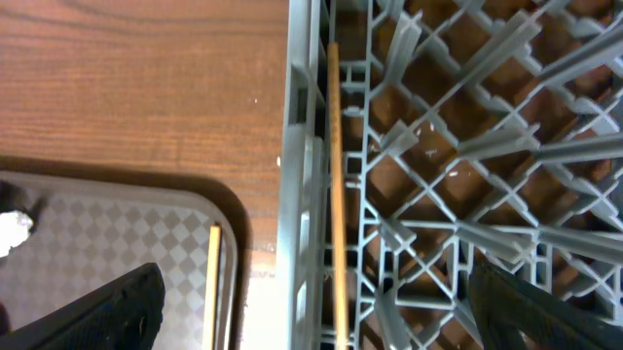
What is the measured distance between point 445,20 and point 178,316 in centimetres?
30.9

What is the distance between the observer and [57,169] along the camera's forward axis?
0.28 m

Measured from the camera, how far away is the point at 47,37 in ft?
0.93

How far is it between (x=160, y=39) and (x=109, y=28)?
51 millimetres

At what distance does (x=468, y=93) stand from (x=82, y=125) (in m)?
0.32

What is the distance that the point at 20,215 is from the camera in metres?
0.26

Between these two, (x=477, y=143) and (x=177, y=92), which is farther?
(x=177, y=92)

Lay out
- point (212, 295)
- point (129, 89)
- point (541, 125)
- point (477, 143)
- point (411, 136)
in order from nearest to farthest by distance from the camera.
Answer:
point (411, 136), point (477, 143), point (541, 125), point (212, 295), point (129, 89)

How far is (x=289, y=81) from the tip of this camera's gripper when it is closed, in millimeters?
96

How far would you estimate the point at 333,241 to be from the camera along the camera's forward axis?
0.22 metres

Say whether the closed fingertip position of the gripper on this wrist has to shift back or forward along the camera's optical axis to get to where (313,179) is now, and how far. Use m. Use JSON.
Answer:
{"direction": "forward", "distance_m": 0.084}

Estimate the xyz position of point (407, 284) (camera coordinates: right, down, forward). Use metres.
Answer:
(0.070, 0.079, 0.225)

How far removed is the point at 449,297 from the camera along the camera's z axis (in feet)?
0.71

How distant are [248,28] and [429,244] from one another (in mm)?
220

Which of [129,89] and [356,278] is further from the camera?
[129,89]

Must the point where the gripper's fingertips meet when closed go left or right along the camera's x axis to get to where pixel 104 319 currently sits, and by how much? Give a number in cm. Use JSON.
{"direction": "left", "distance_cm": 4.5}

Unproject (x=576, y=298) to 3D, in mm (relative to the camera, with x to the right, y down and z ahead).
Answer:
(179, 84, 209)

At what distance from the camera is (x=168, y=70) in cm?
26.7

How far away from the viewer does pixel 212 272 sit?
248 millimetres

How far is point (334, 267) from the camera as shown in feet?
0.71

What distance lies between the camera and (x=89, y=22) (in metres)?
0.28

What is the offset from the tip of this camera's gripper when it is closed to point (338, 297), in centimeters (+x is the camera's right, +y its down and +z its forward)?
(2.0, 4.9, 11.7)

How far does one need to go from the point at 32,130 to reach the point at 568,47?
43.6 centimetres

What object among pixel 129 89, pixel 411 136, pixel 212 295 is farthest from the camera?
pixel 129 89

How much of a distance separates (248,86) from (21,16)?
230 mm

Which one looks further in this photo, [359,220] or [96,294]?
[359,220]

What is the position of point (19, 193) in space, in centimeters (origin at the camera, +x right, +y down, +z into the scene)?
(-25.4, 1.8, 27.5)
